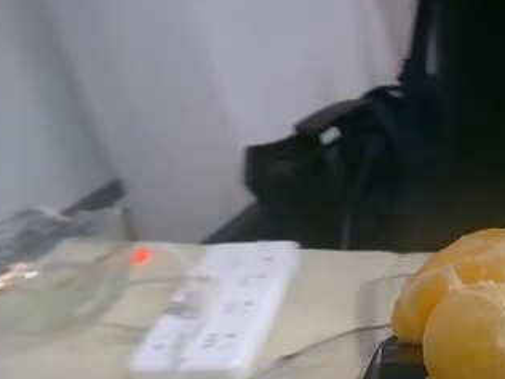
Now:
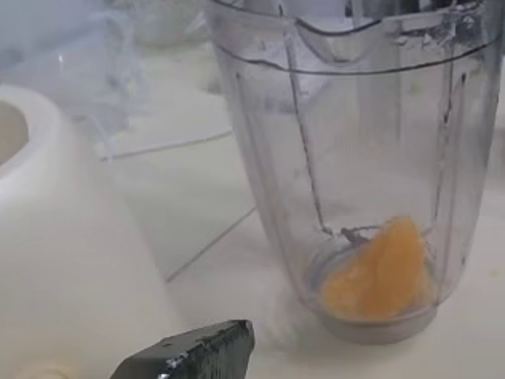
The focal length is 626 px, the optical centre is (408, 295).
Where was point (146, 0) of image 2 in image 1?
[20, 279]
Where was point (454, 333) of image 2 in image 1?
out of view
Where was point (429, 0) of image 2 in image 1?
out of view
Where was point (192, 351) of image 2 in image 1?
on the gripper
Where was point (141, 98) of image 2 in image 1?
out of view
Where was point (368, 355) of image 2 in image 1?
out of view
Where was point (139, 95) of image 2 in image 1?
out of view
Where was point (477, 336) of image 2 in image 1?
out of view
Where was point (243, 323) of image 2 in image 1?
on the gripper
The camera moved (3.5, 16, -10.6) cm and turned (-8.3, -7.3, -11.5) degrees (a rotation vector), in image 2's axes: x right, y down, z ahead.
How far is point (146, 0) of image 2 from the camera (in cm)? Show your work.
Same point in image 1: (20, 279)
Lens distortion: too large to triangulate
Depth by eye ≈ 62.8 cm
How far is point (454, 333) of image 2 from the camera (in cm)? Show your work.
Same point in image 1: out of view, so can't triangulate
Depth by eye ≈ 34.7 cm
